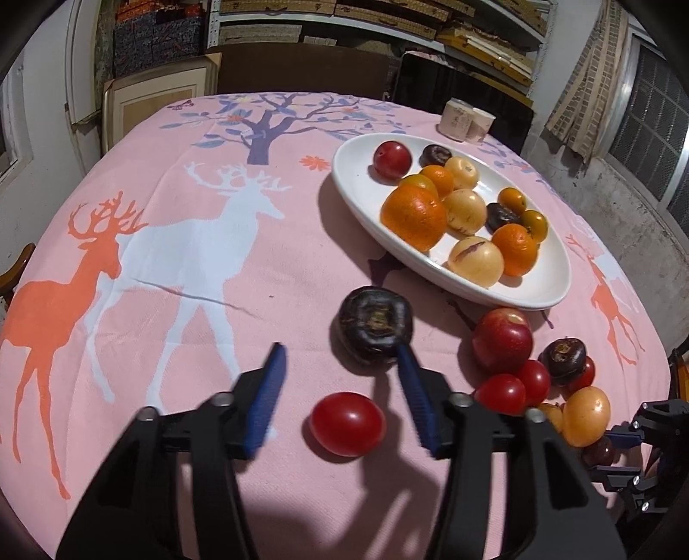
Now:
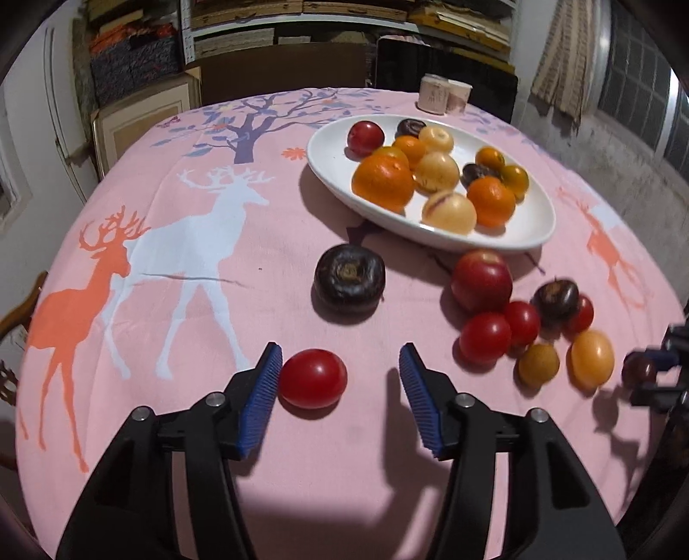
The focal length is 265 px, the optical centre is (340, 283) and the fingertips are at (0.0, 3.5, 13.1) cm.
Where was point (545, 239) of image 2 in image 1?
[562, 298]
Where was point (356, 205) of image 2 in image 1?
[382, 237]
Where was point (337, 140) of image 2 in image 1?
[362, 156]
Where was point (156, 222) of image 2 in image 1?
[155, 218]
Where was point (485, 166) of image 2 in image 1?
[508, 208]
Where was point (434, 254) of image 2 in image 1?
[454, 301]
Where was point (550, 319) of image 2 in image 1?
[556, 378]
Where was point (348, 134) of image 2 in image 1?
[374, 152]
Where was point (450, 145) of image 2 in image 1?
[475, 180]
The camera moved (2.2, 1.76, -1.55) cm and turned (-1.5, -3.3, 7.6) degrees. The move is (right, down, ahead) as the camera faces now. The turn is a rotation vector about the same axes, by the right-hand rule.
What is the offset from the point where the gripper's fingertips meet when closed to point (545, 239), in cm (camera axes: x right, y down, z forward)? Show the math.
Match in image 1: (562, 298)
Lens distortion: too large to triangulate
Depth ≈ 15.7 cm
Right of the camera ≈ 15.7 cm
Down from the camera ≈ -3.4 cm
Offset = (right, down, depth) − fingertips = (15.7, -3.4, 15.7) − (0.0, 3.5, 13.1) = (15.7, -6.9, 2.6) cm
Is that point where the fingertips would close? no
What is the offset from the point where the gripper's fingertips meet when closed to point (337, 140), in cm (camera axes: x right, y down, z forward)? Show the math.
Match in image 1: (362, 156)
Lens distortion: significant, but it mostly cancels in the depth
With the camera's turn undone = (362, 156) rotated by (1.5, 3.3, -7.6) degrees = (360, 144)
Disparity in x = 360 − 337 = 23 px
Pixels from centre = 360 − 340 = 20 px
Depth = (focal length × move right − pixels from centre × move ahead) / disparity = (265 × 2.2 − 20 × (-1.55)) / 23 = (583 − (-31)) / 23 = 614 / 23 = 26.7 cm
Right of the camera ≈ -0.3 cm
Down from the camera ≈ -16.1 cm
Offset = (right, down, depth) − fingertips = (-0.3, -16.1, 26.7) − (0.0, 3.5, 13.1) = (-0.3, -19.6, 13.6) cm
Is that point where the fingertips would close? no
